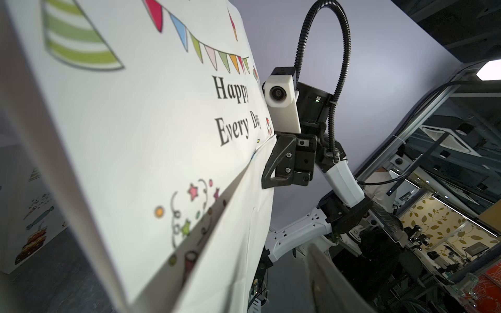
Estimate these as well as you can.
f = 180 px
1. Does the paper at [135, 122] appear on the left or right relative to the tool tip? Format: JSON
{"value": "left"}
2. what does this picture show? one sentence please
a tilted close-up of a white paper item printed with colorful party bunting and black lettering, with a robot arm reaching toward it in a workshop-like room.
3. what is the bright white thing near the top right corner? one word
light
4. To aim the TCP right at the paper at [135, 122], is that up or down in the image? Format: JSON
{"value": "up"}
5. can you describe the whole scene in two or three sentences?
a white paper item with party decorations and the word "happy" on it fills much of the left side, seen at a steep tilt. a black and white robot arm with a camera and a curved black cable is next to it, in front of a plain pale wall. off to the right there's a cluttered indoor space with a bright light near the top.
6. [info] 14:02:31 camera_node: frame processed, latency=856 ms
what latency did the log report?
856 ms
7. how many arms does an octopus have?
eight arms
